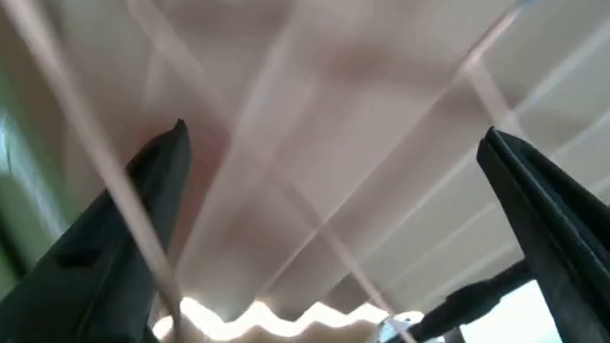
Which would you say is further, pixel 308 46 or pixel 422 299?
pixel 422 299

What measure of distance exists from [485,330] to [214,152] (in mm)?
1064

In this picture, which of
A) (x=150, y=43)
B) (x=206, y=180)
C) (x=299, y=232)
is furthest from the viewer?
(x=299, y=232)

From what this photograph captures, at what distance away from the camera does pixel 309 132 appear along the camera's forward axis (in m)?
0.551

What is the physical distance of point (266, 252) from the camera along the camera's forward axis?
0.800 meters

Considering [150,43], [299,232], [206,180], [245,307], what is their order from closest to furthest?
[150,43], [206,180], [299,232], [245,307]

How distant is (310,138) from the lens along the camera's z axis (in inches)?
22.09

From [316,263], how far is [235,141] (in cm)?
44.5

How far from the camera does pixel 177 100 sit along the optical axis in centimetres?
45.6

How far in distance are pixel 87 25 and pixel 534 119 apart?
0.648 meters

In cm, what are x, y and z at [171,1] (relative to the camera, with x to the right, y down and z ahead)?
(-12.1, -15.4, 36.1)

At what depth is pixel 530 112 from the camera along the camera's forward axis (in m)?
0.641

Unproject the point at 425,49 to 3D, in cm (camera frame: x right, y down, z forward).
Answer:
(14.7, -14.8, 48.3)

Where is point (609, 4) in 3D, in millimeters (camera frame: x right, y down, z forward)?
(395, -217, 507)

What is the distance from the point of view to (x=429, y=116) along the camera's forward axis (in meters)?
0.588

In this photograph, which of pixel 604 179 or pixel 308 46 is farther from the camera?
pixel 604 179

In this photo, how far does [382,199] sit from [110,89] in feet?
1.630

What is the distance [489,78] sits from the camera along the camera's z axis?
551 mm

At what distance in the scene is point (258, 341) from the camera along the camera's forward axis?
103.0cm

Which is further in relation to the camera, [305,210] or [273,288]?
[273,288]

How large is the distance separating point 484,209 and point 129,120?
2.358ft

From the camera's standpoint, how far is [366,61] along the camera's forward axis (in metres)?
0.474

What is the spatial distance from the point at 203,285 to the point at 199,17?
61.7 cm
